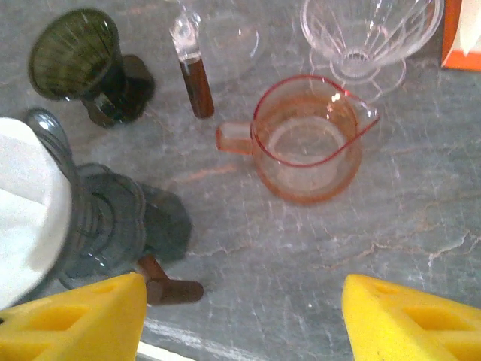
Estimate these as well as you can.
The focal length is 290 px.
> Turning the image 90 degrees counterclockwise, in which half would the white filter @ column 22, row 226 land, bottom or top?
bottom
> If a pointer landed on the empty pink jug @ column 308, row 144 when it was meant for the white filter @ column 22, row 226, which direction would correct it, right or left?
left
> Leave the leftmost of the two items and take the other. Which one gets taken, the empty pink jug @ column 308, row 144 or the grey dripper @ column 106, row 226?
the empty pink jug
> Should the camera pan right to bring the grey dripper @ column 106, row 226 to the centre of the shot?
no
